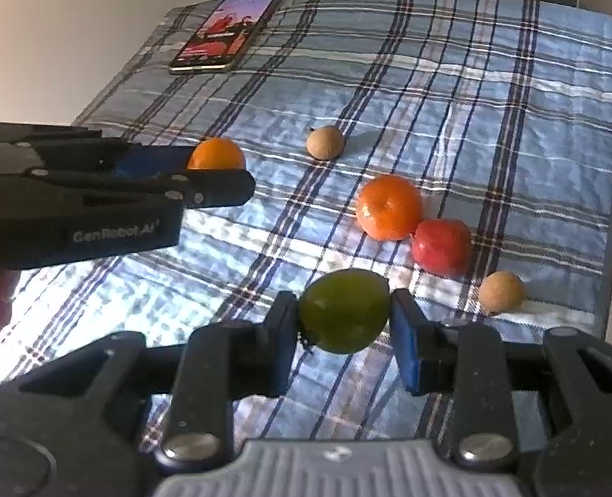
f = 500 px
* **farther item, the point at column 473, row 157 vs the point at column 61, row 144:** the point at column 473, row 157
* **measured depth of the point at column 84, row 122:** 470mm
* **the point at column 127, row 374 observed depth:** 77mm
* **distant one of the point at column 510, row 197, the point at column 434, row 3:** the point at column 434, row 3
